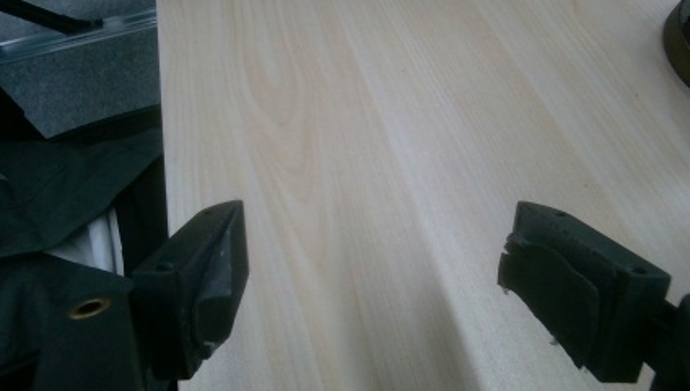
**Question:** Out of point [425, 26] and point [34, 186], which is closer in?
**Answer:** point [425, 26]

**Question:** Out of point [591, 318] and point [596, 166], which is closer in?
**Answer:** point [591, 318]

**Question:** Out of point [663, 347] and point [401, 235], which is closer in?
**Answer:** point [663, 347]

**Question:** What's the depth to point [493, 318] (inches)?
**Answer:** 5.3 inches

